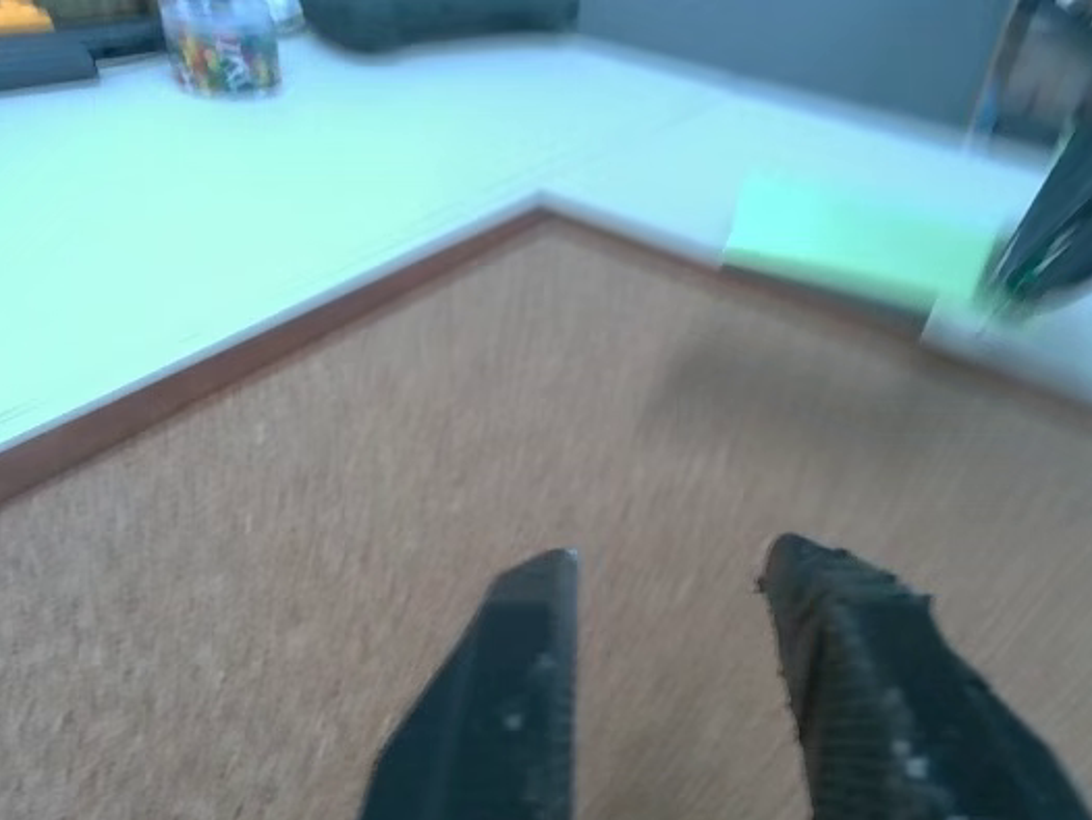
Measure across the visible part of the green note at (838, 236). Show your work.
Actual size ≈ 6.5 cm
Opposite edges: (737, 212), (982, 272)
Size in the image = √((982 − 737)² + (272 − 212)²) = 252 px
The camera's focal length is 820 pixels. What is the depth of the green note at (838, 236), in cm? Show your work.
Distance = focal length × actual size / size in the image = 820 × 6.5 / 252 = 21.2 cm
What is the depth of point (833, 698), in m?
0.075
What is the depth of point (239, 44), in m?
0.480
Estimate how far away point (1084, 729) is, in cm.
18.2
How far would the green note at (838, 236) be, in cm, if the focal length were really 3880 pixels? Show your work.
Distance = focal length × actual size / size in the image = 3880 × 6.5 / 252 = 100.1 cm
